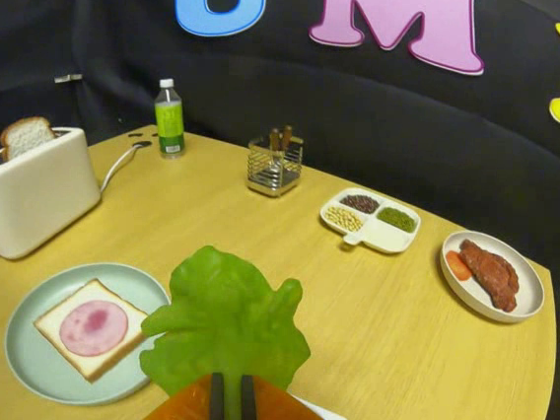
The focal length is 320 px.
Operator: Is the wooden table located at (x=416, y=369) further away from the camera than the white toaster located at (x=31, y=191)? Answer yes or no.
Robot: no
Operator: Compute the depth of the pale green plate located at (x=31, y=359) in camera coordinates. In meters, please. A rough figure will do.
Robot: The camera is 0.23 meters from the pale green plate located at (x=31, y=359).
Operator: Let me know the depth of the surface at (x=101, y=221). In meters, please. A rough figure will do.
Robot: Somewhere near 0.51 meters.
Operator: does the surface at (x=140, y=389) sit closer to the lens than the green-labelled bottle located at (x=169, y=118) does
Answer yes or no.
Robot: yes
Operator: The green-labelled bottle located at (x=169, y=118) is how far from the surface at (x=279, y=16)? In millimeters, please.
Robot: They're about 383 millimeters apart.
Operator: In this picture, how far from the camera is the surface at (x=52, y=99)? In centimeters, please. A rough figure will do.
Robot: Maybe 93 centimeters.
